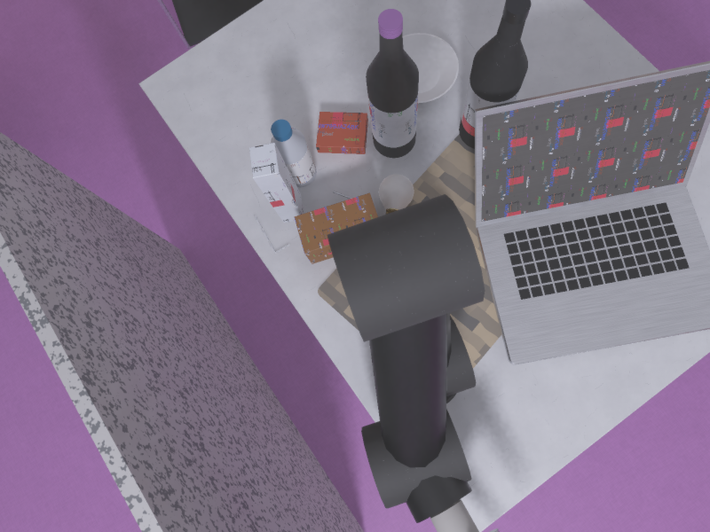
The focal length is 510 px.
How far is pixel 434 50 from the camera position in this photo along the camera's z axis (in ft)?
3.078

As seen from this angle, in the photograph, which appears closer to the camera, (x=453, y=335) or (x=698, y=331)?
(x=453, y=335)

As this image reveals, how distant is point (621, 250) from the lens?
815mm

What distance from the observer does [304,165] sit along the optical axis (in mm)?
841

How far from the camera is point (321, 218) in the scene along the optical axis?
81.2 cm

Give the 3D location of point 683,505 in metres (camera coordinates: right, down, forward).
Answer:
(0.856, 0.625, 1.339)

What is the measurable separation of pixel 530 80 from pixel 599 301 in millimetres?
411

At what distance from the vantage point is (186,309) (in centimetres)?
125.1

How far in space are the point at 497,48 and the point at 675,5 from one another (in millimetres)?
1456

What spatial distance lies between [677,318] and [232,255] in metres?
1.218

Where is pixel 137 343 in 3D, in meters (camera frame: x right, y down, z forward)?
(-0.357, 0.127, 0.842)

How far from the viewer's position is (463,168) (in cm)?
88.7

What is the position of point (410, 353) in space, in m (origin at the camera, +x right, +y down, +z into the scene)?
(0.052, 0.081, 0.478)

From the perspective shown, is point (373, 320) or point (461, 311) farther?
point (461, 311)

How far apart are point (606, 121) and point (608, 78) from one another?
234 millimetres

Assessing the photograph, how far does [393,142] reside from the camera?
84.9 centimetres

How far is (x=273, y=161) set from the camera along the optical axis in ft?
2.336

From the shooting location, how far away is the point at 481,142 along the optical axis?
0.733 meters

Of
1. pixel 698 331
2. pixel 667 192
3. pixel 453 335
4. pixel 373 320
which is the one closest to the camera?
pixel 373 320

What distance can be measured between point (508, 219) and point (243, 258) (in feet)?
3.214

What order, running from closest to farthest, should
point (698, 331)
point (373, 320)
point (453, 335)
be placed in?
point (373, 320)
point (453, 335)
point (698, 331)

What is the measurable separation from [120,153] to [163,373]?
115.2cm
